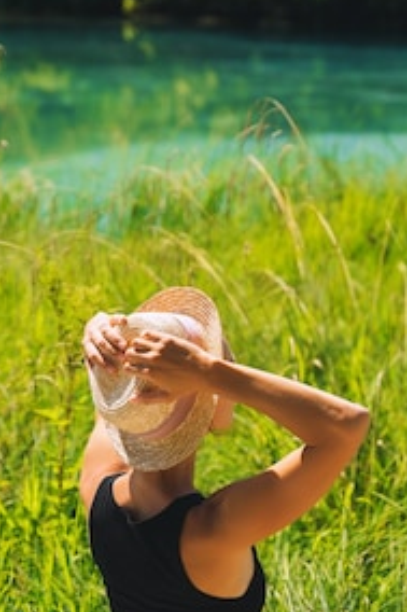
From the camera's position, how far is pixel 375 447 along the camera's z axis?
384 cm

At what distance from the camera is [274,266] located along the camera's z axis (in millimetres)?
5747

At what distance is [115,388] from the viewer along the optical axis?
226cm

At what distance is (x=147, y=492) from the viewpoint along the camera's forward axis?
230 centimetres

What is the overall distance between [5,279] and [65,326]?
1522mm

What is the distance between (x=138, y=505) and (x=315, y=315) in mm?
2324

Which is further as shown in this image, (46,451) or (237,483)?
(46,451)

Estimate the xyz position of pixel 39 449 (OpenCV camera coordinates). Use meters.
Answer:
(-0.37, 0.32, 3.98)

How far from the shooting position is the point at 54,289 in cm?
384

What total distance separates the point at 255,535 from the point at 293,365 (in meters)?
2.17

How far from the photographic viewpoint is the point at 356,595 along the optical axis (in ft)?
10.9

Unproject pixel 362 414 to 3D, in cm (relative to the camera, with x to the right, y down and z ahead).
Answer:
(19, 13, 215)

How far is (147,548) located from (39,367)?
1.98m

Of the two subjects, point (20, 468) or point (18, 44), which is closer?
point (20, 468)

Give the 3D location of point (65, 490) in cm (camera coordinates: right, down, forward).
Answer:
(-29, 39, 379)

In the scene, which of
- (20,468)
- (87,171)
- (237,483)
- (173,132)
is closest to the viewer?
(237,483)

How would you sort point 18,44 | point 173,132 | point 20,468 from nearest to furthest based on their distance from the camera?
point 20,468 < point 173,132 < point 18,44

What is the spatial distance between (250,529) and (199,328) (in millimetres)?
292

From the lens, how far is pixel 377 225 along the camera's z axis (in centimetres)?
651

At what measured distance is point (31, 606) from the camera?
330 centimetres

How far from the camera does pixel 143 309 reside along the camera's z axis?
2401mm

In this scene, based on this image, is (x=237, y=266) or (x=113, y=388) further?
(x=237, y=266)

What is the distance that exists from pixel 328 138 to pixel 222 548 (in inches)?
454
